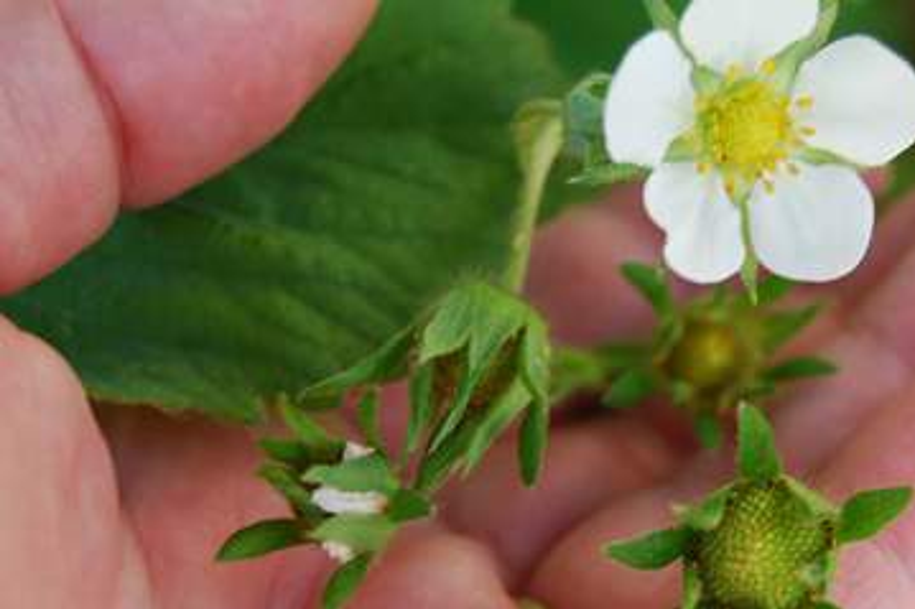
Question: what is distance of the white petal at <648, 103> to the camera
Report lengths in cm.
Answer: It's about 16.0 cm away.

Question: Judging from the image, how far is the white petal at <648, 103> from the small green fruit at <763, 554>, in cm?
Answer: My estimate is 2.7 cm.

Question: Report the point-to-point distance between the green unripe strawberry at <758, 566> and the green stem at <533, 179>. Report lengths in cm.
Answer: They're about 3.1 cm apart.

